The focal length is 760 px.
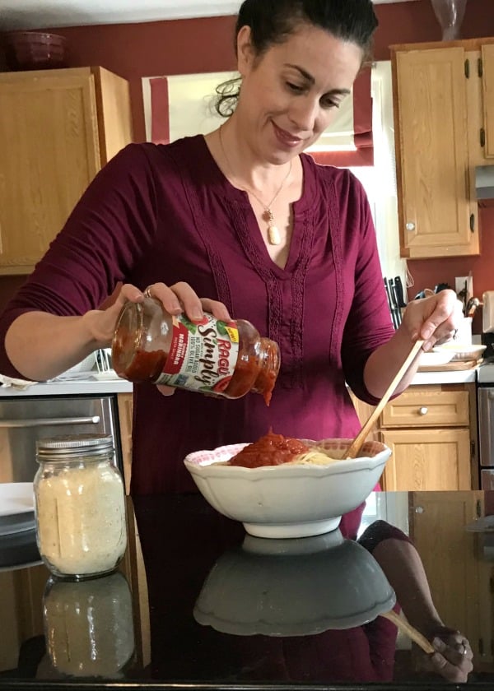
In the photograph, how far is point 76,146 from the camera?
3.10m

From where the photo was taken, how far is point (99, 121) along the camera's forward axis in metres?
3.10

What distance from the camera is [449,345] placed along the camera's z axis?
2.78 metres

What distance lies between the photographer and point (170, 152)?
4.08 feet

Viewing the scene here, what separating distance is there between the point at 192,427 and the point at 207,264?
255 mm

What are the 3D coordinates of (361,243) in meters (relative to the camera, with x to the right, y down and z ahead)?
(0.20, -0.18, 1.32)

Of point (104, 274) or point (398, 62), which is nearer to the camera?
point (104, 274)

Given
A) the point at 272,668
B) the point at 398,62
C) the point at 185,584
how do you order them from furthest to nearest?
the point at 398,62
the point at 185,584
the point at 272,668

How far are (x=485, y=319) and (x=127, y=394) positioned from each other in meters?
1.43

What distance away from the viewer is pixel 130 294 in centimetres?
84

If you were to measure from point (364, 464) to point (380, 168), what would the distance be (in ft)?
8.84

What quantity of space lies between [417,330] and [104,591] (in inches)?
22.1

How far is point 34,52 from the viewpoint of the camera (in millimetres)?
3160

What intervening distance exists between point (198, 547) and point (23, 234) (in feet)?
8.37

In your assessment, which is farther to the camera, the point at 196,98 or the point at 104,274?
the point at 196,98

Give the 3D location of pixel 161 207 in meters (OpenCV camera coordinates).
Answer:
(-0.13, -0.22, 1.20)

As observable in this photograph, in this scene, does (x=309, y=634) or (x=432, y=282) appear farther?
(x=432, y=282)

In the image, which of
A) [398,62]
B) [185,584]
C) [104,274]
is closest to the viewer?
[185,584]

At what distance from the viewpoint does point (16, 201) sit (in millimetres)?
3145

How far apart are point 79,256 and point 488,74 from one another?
2.22 metres

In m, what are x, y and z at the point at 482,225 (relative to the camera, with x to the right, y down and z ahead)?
(0.97, -0.49, 3.15)

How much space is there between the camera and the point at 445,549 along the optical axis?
83cm

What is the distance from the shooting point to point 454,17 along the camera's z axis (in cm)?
296
